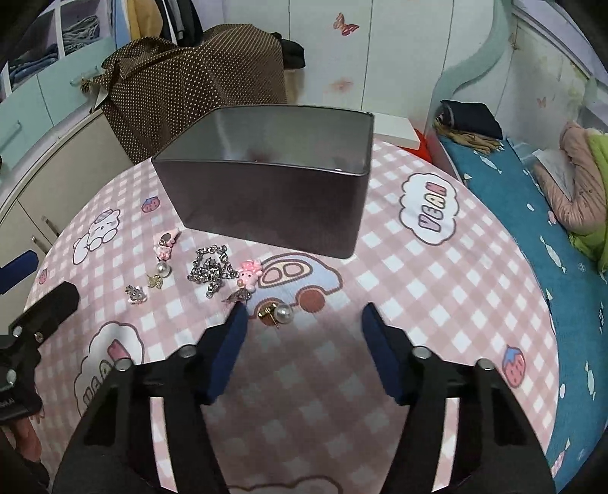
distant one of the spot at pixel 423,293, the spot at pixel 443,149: spot at pixel 443,149
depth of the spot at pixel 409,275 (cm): 14.8
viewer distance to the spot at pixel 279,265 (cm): 15.7
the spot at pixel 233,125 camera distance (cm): 19.3
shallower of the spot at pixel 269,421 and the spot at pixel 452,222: spot at pixel 269,421
